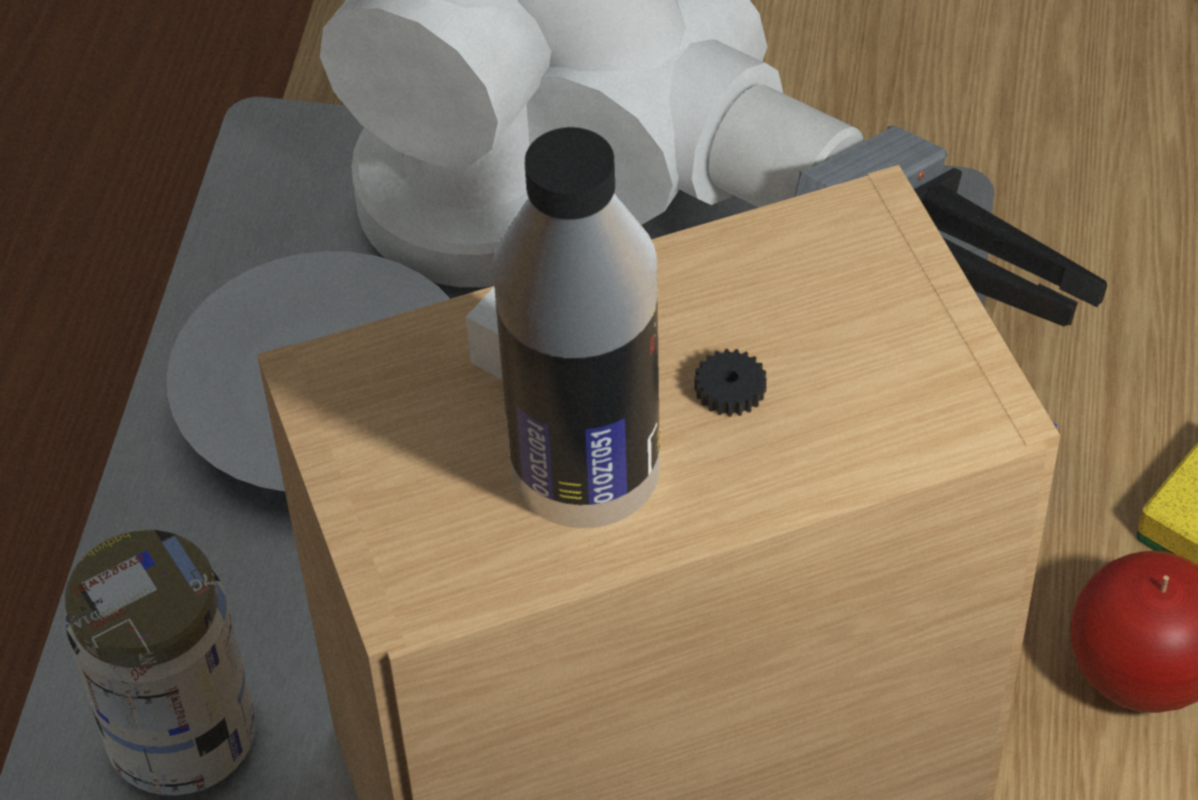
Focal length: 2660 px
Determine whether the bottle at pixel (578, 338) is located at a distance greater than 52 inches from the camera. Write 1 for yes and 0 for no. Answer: 0
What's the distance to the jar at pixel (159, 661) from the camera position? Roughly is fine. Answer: About 46 inches
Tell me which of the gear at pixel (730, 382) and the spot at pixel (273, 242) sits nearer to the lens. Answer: The gear at pixel (730, 382)
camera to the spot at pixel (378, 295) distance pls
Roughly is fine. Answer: About 57 inches
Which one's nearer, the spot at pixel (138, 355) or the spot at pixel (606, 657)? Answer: The spot at pixel (606, 657)
